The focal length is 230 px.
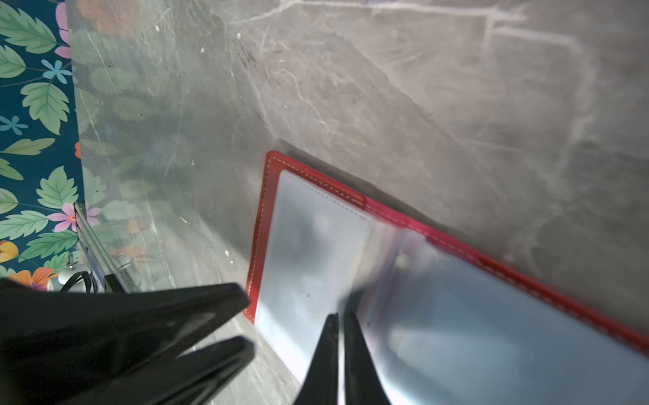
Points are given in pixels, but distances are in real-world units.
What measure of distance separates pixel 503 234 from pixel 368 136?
5.6 cm

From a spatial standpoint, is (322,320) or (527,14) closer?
(527,14)

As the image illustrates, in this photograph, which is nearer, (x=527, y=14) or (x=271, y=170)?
(x=527, y=14)

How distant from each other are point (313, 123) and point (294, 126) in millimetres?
12

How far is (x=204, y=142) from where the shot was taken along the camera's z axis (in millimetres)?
161

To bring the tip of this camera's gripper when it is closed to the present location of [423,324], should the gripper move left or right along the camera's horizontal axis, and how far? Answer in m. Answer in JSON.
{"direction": "right", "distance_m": 0.032}

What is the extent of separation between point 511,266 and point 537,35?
6.2 centimetres

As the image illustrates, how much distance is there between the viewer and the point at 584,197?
0.199ft

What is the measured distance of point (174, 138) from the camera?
186mm

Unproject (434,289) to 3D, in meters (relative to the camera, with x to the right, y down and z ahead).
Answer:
(0.034, 0.031, 0.082)

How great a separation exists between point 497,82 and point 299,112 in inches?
3.09

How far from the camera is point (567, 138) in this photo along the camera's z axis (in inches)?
2.41

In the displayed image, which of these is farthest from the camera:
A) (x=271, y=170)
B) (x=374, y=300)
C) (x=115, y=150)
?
(x=115, y=150)

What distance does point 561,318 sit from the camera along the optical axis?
64 millimetres

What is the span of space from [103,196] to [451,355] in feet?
1.496

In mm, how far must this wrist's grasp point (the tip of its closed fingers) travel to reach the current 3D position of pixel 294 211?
52

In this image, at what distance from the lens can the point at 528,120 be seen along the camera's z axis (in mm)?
65

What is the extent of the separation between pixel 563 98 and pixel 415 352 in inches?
3.54

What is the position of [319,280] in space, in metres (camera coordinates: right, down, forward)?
(-0.009, 0.038, 0.108)

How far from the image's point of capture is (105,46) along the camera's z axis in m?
0.249

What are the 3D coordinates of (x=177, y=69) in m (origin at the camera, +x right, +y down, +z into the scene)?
(-0.119, -0.088, 0.169)

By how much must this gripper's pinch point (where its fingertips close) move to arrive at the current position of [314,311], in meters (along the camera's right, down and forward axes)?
(-0.011, 0.003, 0.018)

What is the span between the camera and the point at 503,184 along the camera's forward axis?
2.77 inches

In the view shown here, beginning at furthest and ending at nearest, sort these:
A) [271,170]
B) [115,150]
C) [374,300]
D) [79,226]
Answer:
[79,226] → [115,150] → [271,170] → [374,300]

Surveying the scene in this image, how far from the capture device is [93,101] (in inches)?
11.79

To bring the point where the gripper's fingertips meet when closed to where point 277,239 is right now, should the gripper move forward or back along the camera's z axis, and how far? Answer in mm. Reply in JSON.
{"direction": "forward", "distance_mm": 28}

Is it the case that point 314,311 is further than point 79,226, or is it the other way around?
point 79,226
